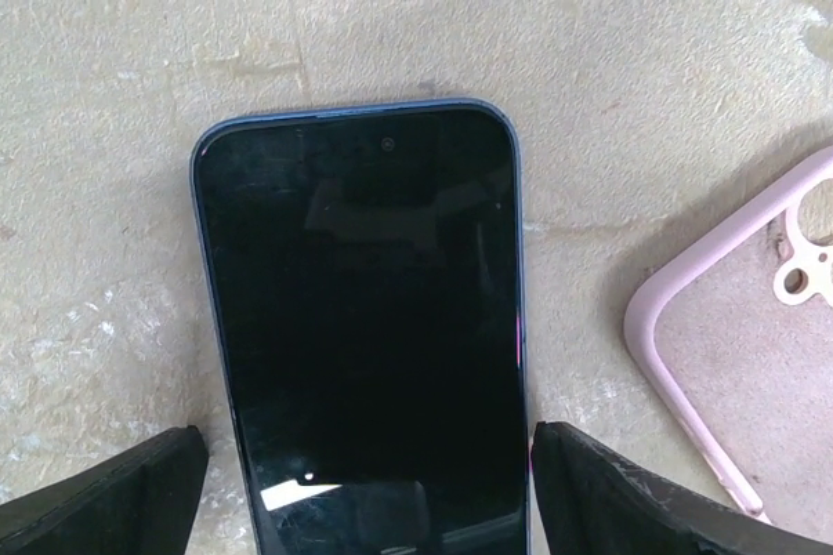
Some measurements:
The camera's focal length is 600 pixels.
Give the lateral move that would center the gripper on the phone at [357, 199]. Report lengths in centimetres.
Left by 0.2 cm.

Looking at this frame, how far are the fingertips from the pink case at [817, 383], in centimetres?
About 11.9 cm.

How far must the jaws travel forward to reach the level of the phone at [357, 199], in centimetres?
About 3.0 cm.

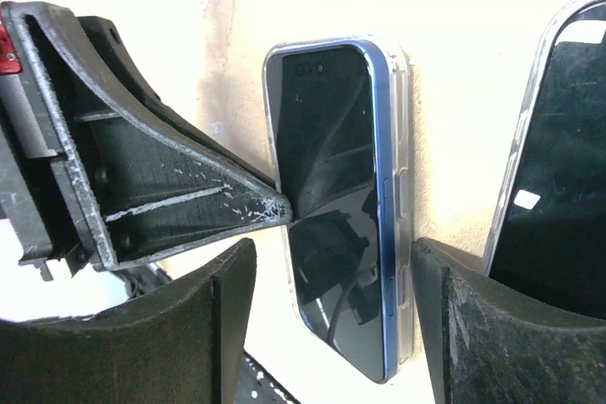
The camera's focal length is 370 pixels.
Looking at this frame, how far are the fingertips from the phone at [337, 100], in centimetres?
About 5.7 cm.

